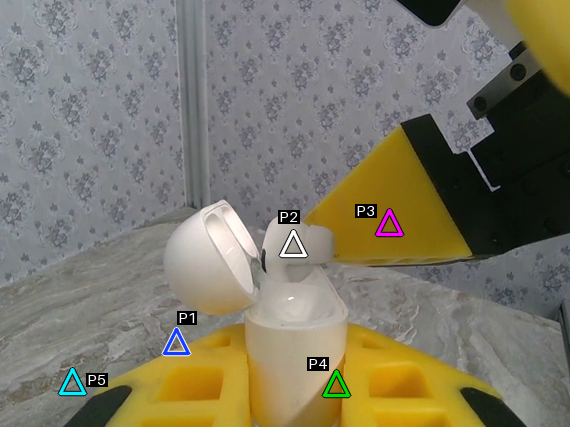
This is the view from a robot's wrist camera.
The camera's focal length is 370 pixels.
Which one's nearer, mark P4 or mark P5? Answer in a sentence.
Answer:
Of mark P4 and mark P5, the one in front from the camera's view is mark P4.
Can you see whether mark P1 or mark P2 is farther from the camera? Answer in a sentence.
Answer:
As for mark P1 and mark P2, the farther away is mark P1.
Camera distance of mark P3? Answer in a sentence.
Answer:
Judging by eye, mark P3 is 136 millimetres from the camera.
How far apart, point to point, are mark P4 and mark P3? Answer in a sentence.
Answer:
distance from mark P4 to mark P3 is roughly 76 millimetres
